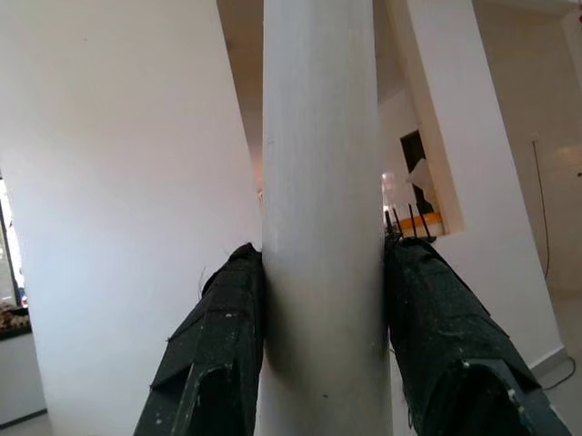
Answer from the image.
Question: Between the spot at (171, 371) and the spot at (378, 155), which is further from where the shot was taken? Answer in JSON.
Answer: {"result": "spot at (378, 155)"}

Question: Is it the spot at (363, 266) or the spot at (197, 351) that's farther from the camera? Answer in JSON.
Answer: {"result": "spot at (363, 266)"}

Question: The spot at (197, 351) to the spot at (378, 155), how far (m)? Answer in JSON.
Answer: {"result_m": 0.060}

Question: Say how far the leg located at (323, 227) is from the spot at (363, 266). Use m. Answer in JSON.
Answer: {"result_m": 0.013}

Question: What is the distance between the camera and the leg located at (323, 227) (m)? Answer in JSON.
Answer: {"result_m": 0.083}

